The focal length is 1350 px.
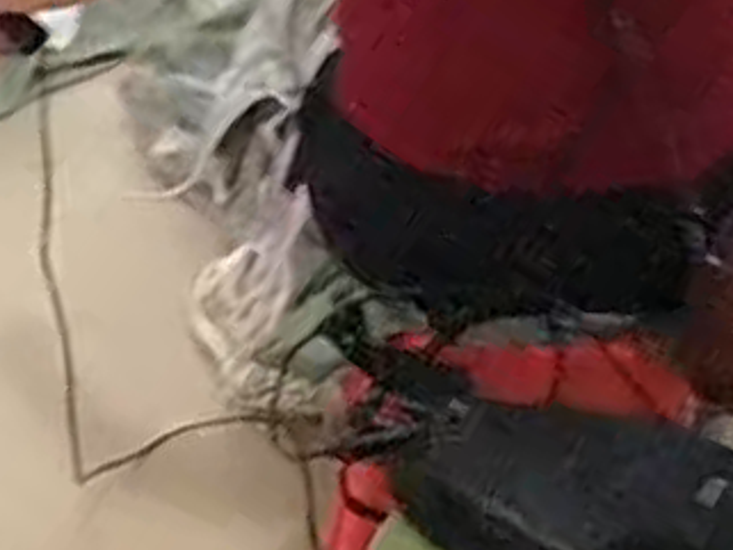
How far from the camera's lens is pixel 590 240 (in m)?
0.96

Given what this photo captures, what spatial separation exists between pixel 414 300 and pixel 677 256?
19.6 centimetres

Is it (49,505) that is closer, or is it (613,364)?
(613,364)

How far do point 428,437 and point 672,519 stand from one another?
0.557ft

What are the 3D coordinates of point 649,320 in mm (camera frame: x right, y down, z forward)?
(203, 32, 985)

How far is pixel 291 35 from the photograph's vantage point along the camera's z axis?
5.584ft

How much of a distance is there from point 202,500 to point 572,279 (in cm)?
46.6

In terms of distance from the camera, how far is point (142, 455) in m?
1.32

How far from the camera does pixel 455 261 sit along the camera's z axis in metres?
1.00

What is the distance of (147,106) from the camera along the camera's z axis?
1919mm

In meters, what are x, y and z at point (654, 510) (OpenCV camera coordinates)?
(0.187, 0.152, 0.901)

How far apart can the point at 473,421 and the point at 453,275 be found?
0.413 feet

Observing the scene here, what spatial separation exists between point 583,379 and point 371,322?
0.537 feet

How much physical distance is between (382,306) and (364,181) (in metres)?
0.10

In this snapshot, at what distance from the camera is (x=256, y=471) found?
50.49 inches

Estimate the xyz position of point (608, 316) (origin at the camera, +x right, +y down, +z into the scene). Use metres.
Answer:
(0.175, 0.029, 0.989)

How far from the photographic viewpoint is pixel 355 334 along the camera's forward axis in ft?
3.38

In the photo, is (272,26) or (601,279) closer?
(601,279)

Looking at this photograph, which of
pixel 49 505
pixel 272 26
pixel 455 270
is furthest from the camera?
pixel 272 26

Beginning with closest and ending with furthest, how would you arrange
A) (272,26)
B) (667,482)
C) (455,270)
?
(667,482)
(455,270)
(272,26)

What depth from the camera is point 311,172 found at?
997 millimetres

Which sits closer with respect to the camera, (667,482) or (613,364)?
(667,482)

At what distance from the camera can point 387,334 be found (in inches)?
40.55
